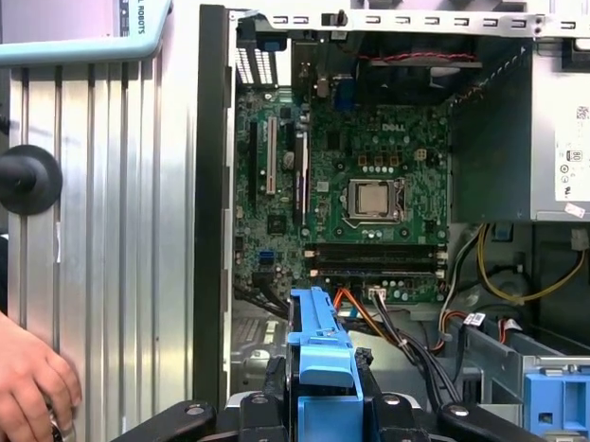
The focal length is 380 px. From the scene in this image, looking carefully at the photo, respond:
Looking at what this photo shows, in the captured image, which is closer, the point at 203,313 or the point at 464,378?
the point at 203,313

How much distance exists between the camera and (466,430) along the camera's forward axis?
9.8 cm

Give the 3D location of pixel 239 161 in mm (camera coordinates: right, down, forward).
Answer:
(-64, -68, 428)

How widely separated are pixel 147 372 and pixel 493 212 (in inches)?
16.46

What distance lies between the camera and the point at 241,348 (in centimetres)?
31.4

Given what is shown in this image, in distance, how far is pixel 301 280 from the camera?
1.392 ft

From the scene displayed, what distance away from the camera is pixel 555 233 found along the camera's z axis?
399mm

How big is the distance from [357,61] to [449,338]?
294 millimetres

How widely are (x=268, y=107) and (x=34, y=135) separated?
283 millimetres

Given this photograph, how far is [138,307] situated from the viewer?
443mm

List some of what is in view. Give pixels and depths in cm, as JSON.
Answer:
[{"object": "motherboard", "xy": [372, 194], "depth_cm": 42.4}, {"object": "blue carrier", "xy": [322, 350], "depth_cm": 12.7}]

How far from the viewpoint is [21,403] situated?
383 millimetres

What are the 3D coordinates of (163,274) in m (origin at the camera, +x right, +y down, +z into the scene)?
(-0.156, 0.064, 0.443)

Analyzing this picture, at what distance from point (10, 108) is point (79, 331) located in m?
0.279

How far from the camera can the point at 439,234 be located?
42.8 centimetres

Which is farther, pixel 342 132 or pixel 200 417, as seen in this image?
pixel 342 132

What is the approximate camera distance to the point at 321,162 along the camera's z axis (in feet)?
1.412
